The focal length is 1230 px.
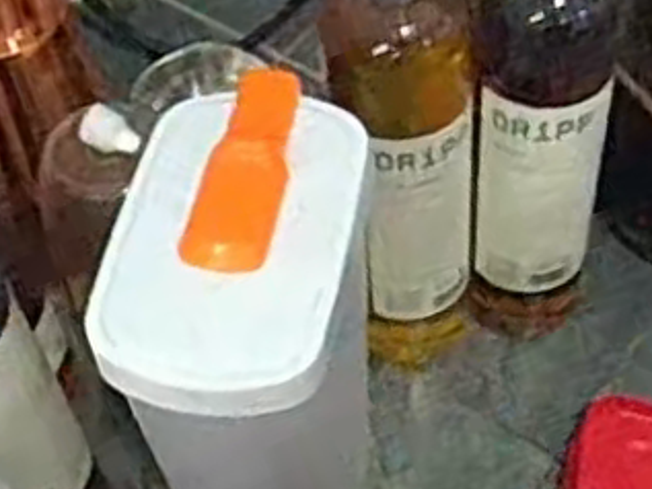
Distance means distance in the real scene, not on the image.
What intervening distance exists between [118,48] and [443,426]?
34.6 cm

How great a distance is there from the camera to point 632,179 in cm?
71.7

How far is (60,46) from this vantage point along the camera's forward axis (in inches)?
24.40

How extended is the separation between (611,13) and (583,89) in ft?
0.118

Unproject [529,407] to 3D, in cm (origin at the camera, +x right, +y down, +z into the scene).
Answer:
(11.1, 8.9, 66.4)

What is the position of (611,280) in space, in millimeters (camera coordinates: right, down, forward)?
(165, 21, 701)

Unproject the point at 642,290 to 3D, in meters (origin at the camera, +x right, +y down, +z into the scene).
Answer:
(0.182, 0.027, 0.697)

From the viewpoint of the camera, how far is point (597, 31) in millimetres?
518

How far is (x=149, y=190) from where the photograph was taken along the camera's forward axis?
438mm

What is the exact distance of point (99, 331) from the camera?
412 mm

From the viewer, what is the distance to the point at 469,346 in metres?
0.695

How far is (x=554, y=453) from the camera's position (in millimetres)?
641

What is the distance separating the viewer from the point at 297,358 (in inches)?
15.71

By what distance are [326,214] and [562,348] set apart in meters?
0.299

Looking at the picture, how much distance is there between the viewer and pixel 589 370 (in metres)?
0.674
